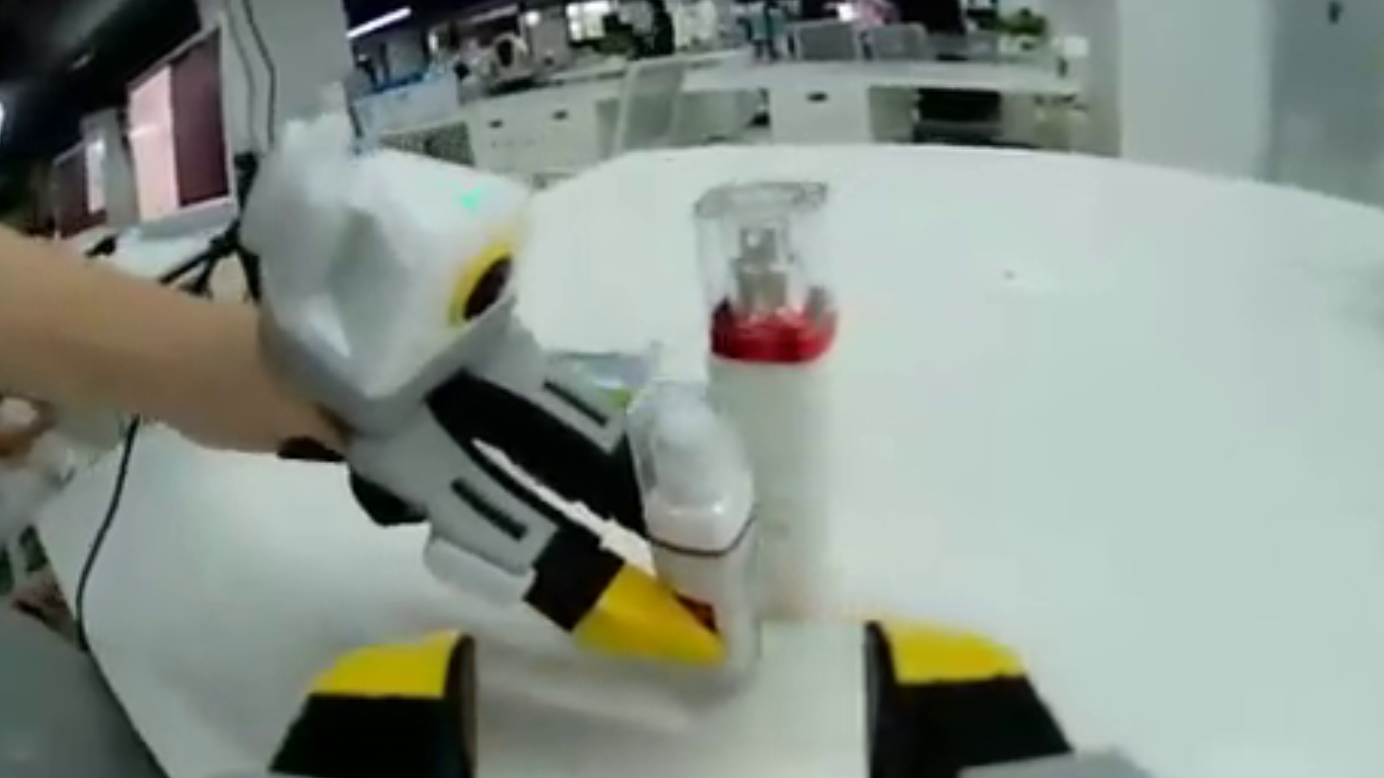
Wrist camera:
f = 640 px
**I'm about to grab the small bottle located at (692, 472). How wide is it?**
approx. 3.0 centimetres

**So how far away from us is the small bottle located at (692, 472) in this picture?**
approx. 16.6 centimetres

